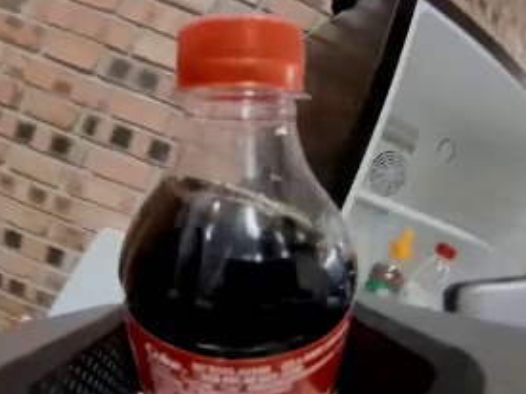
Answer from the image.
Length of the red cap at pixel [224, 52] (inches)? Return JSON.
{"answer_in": 1.3}
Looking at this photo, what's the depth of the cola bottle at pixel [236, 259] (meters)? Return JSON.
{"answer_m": 0.064}
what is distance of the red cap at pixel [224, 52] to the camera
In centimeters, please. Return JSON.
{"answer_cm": 6.8}
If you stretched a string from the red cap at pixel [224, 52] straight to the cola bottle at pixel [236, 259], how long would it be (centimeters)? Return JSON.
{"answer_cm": 4.9}
